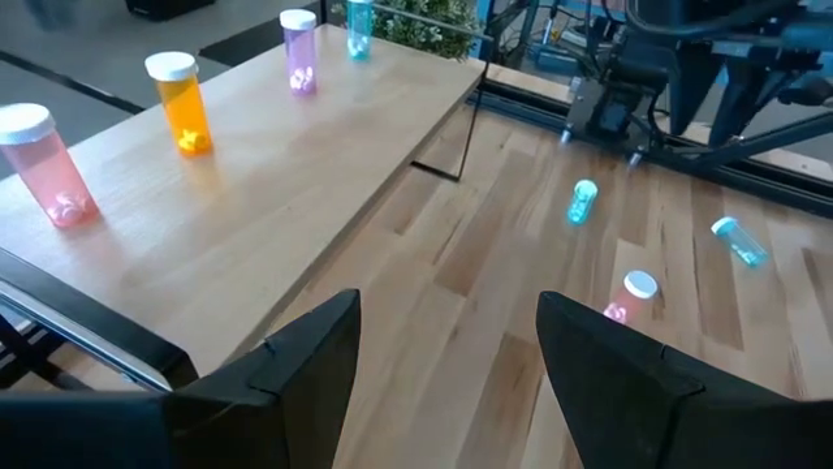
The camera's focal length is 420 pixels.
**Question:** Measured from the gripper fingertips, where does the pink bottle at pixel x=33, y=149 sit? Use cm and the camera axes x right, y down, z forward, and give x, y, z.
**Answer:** (-19.5, -6.1, 9.0)

